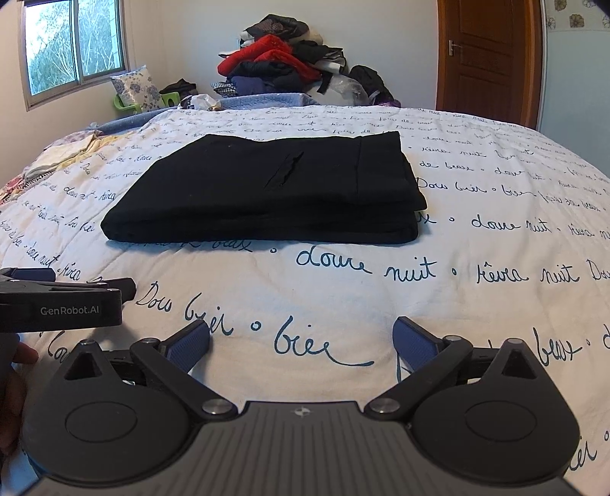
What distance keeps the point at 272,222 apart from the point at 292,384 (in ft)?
0.37

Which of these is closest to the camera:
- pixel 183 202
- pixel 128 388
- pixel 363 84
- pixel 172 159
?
pixel 128 388

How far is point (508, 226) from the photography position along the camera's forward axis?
0.20m

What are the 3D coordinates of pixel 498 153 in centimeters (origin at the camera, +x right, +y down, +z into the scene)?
(30.3, -16.2, 34.3)

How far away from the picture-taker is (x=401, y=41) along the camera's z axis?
1.71 m

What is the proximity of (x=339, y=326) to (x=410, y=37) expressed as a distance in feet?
8.27

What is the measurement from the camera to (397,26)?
163.5 centimetres

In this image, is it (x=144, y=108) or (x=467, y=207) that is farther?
(x=144, y=108)

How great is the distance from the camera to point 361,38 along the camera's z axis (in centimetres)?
177.1

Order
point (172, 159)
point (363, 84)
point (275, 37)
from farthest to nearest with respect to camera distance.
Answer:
point (363, 84) > point (275, 37) > point (172, 159)

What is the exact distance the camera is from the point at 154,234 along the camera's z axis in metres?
0.21

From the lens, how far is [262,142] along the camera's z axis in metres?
0.32

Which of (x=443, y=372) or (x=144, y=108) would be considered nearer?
(x=443, y=372)

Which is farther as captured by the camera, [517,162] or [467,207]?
[517,162]

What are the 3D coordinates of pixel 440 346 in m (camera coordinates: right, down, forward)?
(0.048, 0.030, 0.087)

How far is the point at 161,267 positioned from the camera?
19.2cm

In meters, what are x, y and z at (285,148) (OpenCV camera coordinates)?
(-0.017, -0.118, 0.291)

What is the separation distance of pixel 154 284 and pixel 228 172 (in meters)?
0.12

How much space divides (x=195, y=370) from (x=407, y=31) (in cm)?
257.9

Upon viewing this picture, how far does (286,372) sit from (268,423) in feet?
0.24

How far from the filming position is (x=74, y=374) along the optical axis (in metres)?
0.06

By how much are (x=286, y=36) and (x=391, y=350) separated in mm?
2100

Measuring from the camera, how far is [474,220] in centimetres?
20.7
